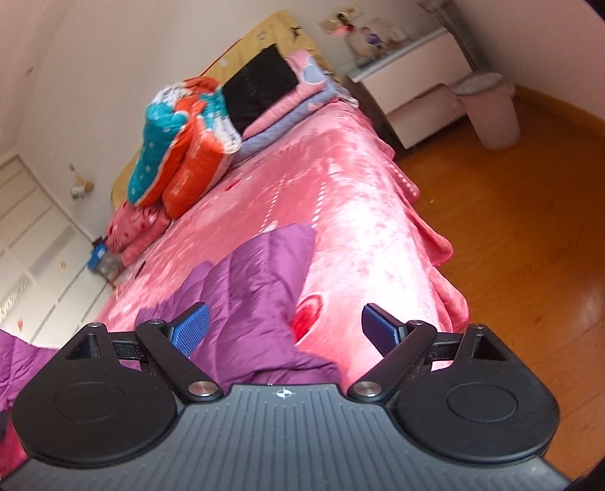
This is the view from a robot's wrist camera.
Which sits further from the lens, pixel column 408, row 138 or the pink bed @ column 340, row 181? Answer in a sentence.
Pixel column 408, row 138 sits farther back.

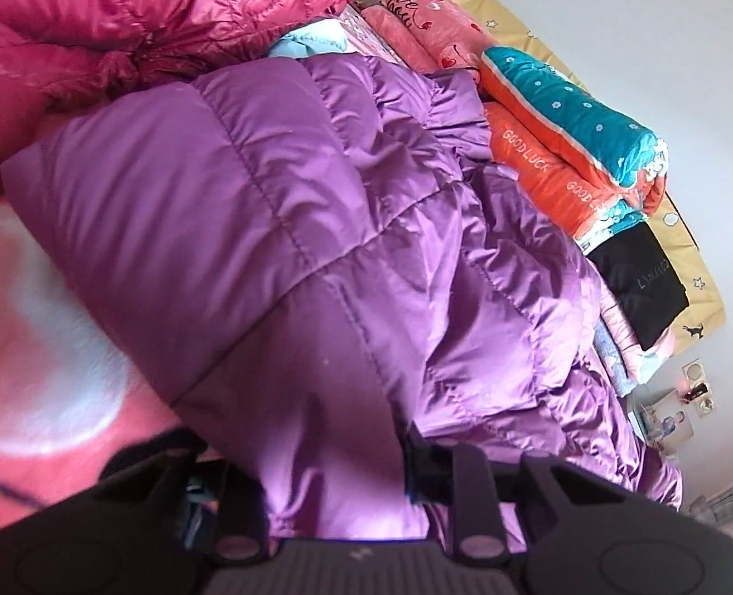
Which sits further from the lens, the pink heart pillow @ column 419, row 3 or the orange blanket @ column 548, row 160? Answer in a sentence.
The pink heart pillow sits farther back.

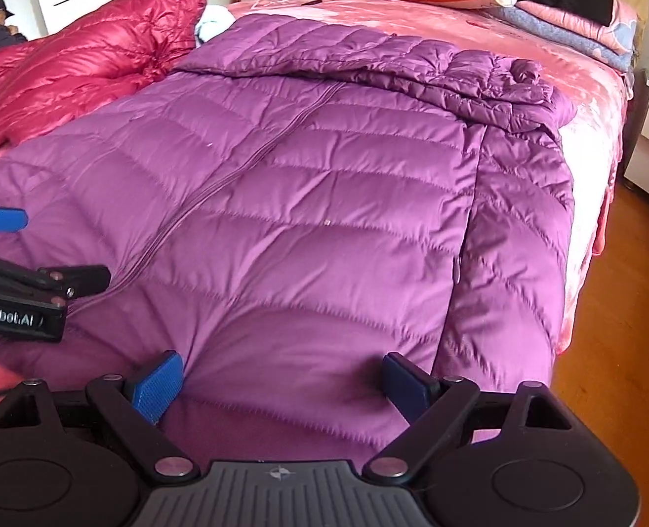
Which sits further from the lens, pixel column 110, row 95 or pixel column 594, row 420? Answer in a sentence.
Pixel column 594, row 420 sits farther back.

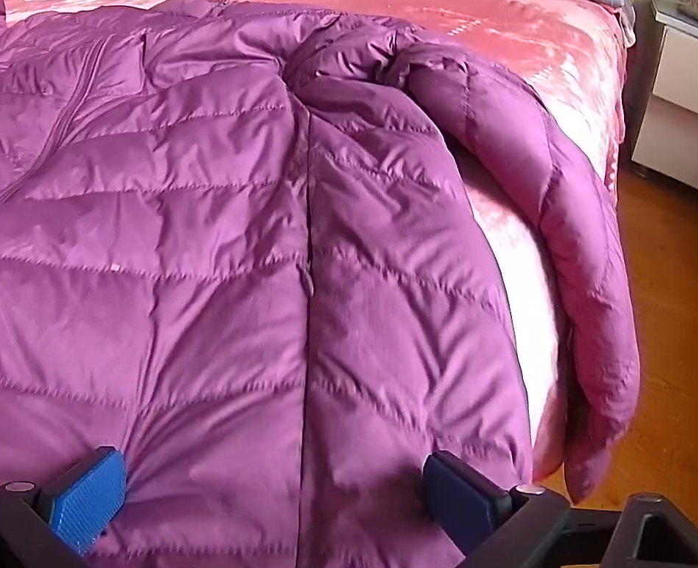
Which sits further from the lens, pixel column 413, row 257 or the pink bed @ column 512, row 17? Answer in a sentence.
The pink bed @ column 512, row 17 sits farther back.

